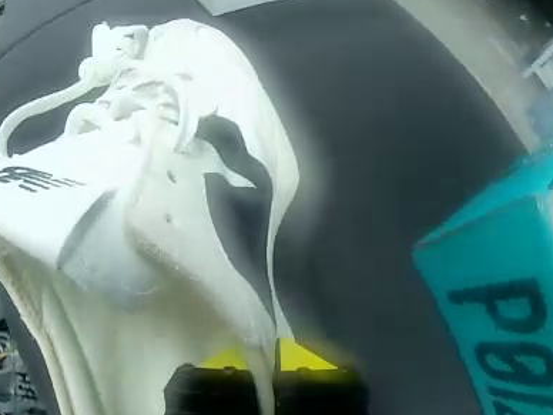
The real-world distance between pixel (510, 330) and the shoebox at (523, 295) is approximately 3.9 cm.
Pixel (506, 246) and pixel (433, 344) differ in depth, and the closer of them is pixel (506, 246).
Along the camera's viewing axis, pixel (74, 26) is 34.2 cm out.
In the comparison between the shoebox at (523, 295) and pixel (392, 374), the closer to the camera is the shoebox at (523, 295).
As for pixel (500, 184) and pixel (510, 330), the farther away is pixel (500, 184).
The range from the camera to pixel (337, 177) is 28.7 cm.
